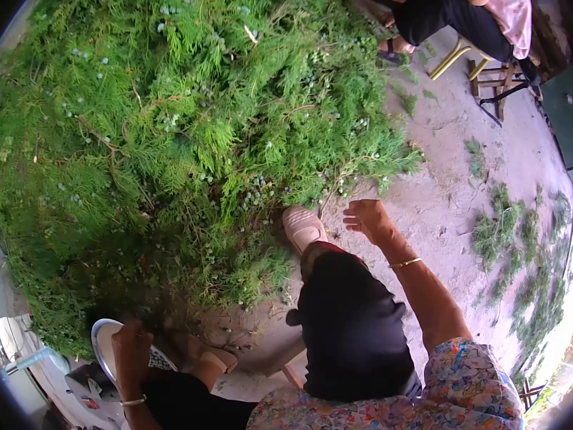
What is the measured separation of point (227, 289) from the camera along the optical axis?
0.61 metres

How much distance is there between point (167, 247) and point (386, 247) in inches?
23.86

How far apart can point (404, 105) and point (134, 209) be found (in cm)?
96.9

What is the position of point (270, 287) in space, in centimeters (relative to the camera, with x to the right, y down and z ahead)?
(-4.8, 21.4, 62.7)

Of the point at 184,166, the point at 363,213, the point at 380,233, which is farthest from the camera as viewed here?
the point at 184,166

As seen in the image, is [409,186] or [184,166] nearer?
[184,166]

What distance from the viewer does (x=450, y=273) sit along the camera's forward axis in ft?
1.99

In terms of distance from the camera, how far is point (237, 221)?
625 mm

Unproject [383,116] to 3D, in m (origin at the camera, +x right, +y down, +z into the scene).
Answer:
(0.301, -0.303, 0.590)

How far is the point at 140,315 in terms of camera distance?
62.6cm

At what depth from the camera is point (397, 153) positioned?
24.52 inches

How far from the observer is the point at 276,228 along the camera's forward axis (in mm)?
626

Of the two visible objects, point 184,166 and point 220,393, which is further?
point 220,393

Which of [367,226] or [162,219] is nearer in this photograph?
[367,226]

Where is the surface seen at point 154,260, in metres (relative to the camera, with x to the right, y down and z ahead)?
(-0.434, 0.153, 0.619)

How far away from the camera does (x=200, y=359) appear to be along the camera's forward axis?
0.52 m

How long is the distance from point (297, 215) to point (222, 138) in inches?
11.02

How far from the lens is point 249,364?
0.62 meters

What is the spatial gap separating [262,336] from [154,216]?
1.649 feet

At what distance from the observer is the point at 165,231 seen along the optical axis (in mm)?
607

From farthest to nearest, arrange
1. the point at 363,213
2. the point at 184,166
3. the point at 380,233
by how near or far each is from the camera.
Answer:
the point at 184,166
the point at 363,213
the point at 380,233

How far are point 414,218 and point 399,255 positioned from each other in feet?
1.12

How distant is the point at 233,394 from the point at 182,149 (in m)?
0.84
